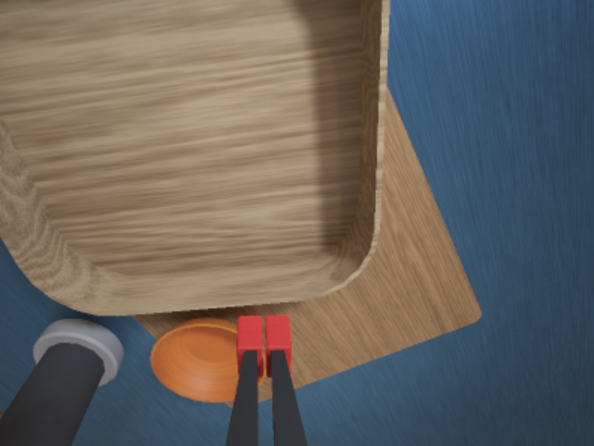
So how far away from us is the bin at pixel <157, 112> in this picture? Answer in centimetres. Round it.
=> It's about 26 centimetres away.
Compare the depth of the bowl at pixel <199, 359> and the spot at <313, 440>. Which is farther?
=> My answer is the spot at <313, 440>.
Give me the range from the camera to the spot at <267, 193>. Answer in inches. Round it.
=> That's 12 inches.
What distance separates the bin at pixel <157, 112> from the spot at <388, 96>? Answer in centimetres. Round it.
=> Just about 17 centimetres.
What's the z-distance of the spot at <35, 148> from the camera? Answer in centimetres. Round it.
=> It's 26 centimetres away.
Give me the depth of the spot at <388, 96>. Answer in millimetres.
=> I'd say 269 millimetres.
